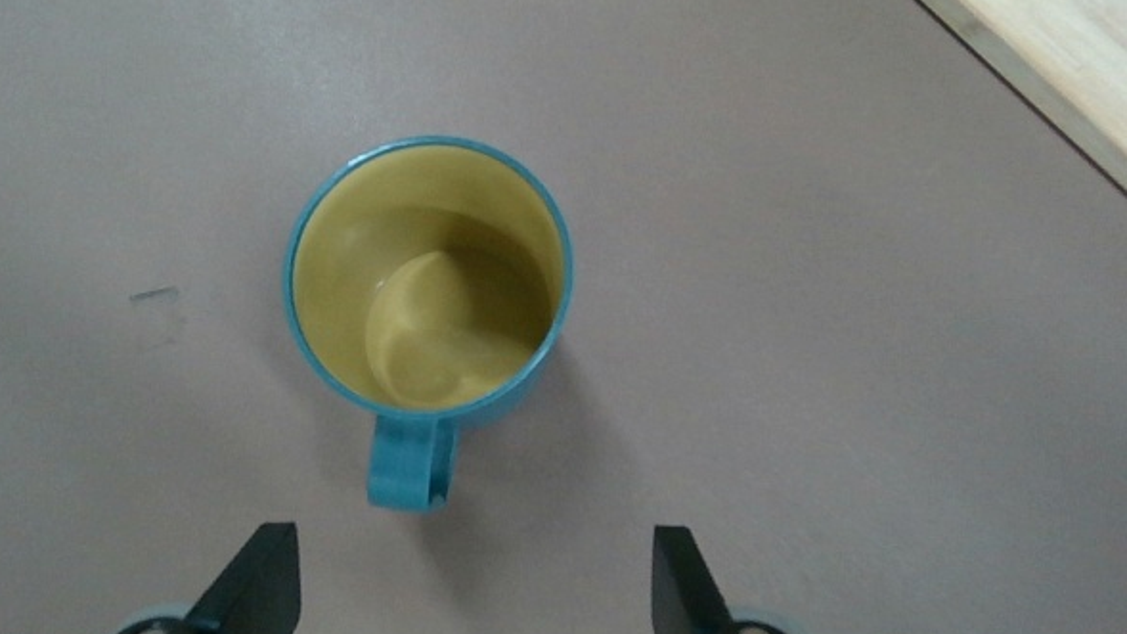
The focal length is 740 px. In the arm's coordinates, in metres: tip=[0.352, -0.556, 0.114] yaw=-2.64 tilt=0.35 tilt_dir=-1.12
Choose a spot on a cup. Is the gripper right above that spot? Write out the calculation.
Cup: at (427, 261)
Where the gripper would land: (491, 544)
Offset right in the picture ≈ -0.025 m
Offset up in the picture ≈ 0.113 m
Picture right, in the arm's axes = (cos(yaw), sin(yaw)) = (cos(-2.64), sin(-2.64)) = (-0.877, -0.481)
Picture up, in the arm's axes = (-sin(yaw), cos(yaw)) = (0.481, -0.877)
Move = offset right × picture right + offset up × picture up = -0.025 × (-0.877, -0.481) + 0.113 × (0.481, -0.877) = (0.076, -0.087) m
Target = tip + move = (0.352, -0.556) + (0.076, -0.087) = (0.428, -0.643) m
Distance to move = √(0.076² + (-0.087)²) = 0.116 m
Lined up (within 0.02 m)? 0.116 ≥ 0.02, so no
